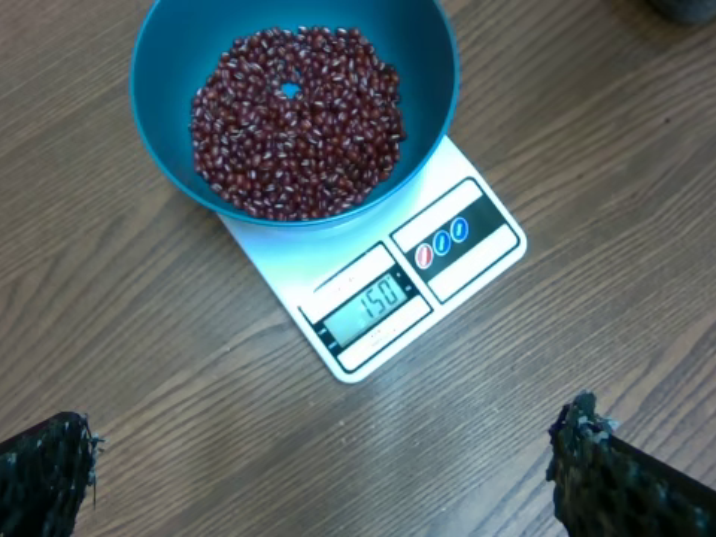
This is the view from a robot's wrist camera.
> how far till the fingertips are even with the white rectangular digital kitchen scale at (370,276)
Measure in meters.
Around 0.202 meters forward.
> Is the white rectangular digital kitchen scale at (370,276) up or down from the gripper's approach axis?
It's down.
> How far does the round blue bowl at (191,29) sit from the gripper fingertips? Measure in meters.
Distance is 0.262 meters.
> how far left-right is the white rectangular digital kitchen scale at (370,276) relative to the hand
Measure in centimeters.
From here, 2.8 centimeters right.
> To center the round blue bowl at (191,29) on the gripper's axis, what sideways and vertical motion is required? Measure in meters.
It's 0.078 meters left and 0.075 meters up.
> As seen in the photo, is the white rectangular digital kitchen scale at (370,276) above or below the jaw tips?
The white rectangular digital kitchen scale at (370,276) appears above the jaw tips in the photo.
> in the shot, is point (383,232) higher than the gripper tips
Yes.
